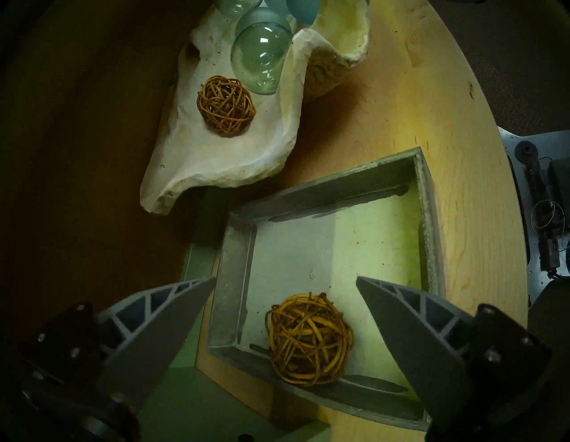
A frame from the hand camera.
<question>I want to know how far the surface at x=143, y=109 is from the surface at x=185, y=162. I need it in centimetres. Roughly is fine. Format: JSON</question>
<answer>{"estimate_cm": 18}</answer>
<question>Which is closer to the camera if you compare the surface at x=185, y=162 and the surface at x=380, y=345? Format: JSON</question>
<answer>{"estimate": "surface at x=380, y=345"}</answer>
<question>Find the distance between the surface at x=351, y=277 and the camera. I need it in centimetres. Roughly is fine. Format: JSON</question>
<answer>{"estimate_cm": 22}</answer>
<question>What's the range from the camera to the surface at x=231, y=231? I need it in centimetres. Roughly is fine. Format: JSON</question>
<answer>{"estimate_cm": 33}</answer>
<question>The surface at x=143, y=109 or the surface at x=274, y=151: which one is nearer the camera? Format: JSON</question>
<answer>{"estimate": "surface at x=274, y=151"}</answer>
